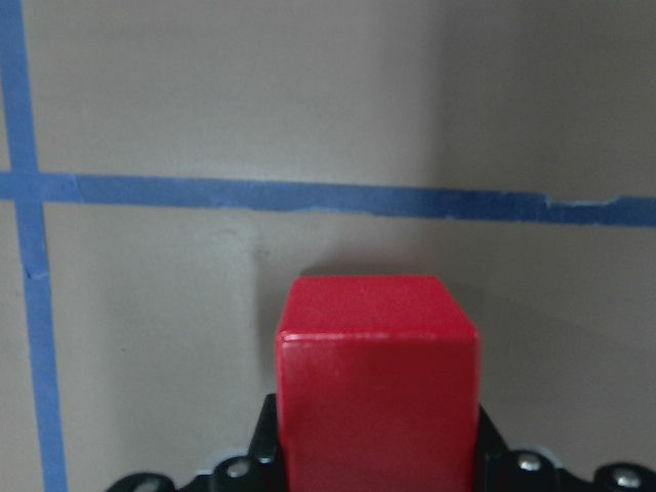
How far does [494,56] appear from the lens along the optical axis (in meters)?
0.149

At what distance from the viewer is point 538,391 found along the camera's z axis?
17.1 cm

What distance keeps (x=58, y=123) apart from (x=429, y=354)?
14.1 centimetres

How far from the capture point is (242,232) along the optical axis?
6.47 inches

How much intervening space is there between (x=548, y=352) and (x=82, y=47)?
0.618 ft

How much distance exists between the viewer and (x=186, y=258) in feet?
0.549

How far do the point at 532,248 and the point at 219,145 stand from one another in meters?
0.111

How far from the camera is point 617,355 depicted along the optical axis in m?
0.167

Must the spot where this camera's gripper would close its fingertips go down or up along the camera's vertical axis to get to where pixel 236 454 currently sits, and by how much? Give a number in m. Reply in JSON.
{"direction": "down", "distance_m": 0.023}

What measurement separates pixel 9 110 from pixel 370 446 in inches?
6.21

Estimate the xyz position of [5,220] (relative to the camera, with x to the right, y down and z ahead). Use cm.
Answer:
(-11.5, -1.0, 16.8)

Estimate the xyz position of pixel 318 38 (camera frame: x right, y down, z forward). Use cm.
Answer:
(-0.4, -6.6, 15.0)

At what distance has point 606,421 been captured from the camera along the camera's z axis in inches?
6.78

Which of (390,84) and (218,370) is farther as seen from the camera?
(218,370)

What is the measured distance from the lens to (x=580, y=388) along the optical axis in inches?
6.70

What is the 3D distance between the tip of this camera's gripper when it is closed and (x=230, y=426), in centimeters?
5.5

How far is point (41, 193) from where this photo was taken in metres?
0.165

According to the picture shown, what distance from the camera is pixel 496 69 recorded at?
0.491 ft

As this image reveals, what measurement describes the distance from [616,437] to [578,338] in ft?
0.138

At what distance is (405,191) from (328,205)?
0.026 m

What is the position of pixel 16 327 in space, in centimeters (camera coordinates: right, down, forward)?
(-11.7, 3.0, 17.6)

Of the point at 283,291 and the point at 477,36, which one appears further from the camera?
the point at 283,291

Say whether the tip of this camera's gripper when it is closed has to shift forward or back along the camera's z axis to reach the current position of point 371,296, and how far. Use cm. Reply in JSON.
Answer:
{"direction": "back", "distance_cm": 2.0}

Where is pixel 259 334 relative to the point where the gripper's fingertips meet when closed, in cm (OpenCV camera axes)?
(-3.8, -2.6, 1.2)
